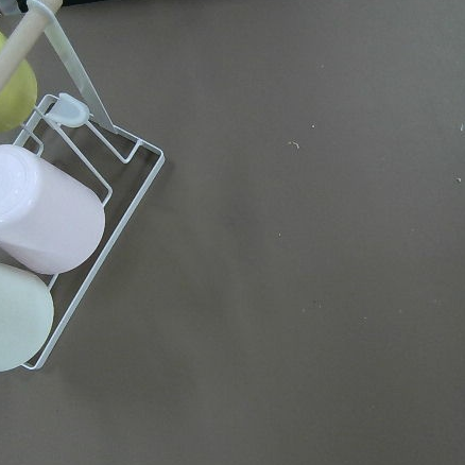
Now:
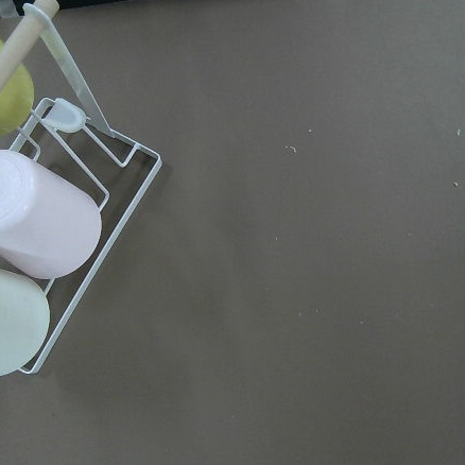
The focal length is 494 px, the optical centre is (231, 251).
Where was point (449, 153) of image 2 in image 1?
[453, 148]
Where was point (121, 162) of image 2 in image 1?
[124, 158]
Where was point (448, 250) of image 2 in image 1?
[452, 245]
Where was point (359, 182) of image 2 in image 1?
[362, 177]
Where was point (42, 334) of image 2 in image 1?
[46, 330]
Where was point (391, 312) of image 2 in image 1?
[394, 308]
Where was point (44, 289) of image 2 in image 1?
[47, 284]
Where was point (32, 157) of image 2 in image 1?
[36, 152]
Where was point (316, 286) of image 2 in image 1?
[320, 281]
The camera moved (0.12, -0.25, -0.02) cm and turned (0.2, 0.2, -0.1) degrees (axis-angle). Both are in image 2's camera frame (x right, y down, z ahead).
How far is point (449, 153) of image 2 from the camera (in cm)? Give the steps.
Same point in image 1: (453, 148)
Lens distortion: small
Corrected for the turn = (453, 148) rotated by (-0.2, -0.2, 0.1) degrees = (451, 150)
Disparity in y = 150 - 153 = -3 px, too small to triangulate
Depth ≈ 48.2 cm
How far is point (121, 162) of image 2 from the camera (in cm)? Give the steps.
Same point in image 1: (124, 158)
Lens distortion: small
Corrected for the turn = (124, 158) rotated by (-0.2, -0.2, 0.1) degrees = (122, 160)
Disparity in y = 160 - 162 = -2 px, too small to triangulate
Depth ≈ 47.6 cm
